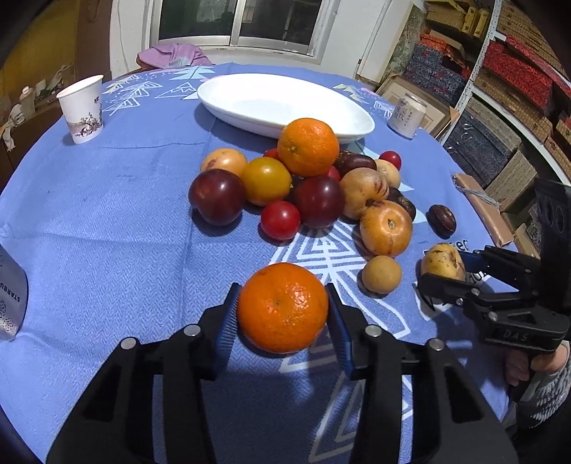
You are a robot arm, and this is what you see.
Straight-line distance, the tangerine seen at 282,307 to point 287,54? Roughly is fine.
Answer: Approximately 156 centimeters.
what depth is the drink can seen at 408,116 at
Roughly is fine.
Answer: Approximately 34 centimeters.
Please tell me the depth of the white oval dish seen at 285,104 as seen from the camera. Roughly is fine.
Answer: Approximately 31 centimeters.
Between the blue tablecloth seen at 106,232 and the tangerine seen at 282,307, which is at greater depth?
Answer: The blue tablecloth.
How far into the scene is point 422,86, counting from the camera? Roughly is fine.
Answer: Approximately 105 centimeters.
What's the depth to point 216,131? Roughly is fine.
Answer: Approximately 23 centimeters.
